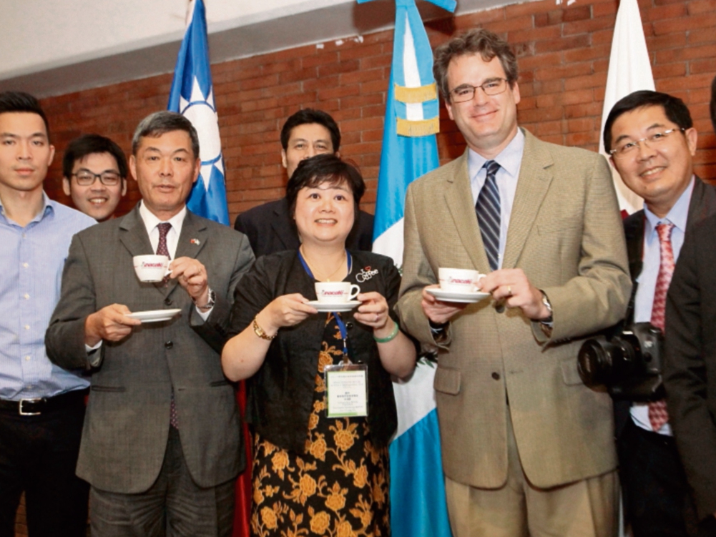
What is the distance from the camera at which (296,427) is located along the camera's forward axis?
201 cm

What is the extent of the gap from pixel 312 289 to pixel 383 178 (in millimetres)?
1143

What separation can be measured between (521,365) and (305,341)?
28.1 inches

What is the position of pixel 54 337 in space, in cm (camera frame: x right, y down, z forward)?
(-110, 25, 224)

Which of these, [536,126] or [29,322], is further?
[536,126]

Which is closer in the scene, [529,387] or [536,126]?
[529,387]

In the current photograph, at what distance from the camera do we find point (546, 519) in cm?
183

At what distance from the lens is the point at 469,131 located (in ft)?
6.62

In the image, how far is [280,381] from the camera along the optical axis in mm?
2101

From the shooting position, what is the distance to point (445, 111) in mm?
4255

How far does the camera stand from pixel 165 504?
2263 mm

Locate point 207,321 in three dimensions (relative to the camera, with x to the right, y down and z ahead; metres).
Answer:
(-0.54, 0.19, 2.21)

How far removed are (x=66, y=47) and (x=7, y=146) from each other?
2.85 meters

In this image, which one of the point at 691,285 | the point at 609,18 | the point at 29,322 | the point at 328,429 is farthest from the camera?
the point at 609,18

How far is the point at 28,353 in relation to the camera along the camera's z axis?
250 centimetres

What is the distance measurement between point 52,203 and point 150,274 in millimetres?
973

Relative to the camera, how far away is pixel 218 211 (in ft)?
11.7

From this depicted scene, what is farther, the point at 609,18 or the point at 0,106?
the point at 609,18

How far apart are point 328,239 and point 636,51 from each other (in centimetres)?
205

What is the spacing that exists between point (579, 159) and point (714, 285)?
1.88ft

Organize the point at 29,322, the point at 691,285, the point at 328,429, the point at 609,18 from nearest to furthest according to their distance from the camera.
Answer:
the point at 691,285 < the point at 328,429 < the point at 29,322 < the point at 609,18

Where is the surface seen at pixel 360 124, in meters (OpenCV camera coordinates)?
(0.02, -1.02, 4.36)

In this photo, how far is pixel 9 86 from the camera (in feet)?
17.8
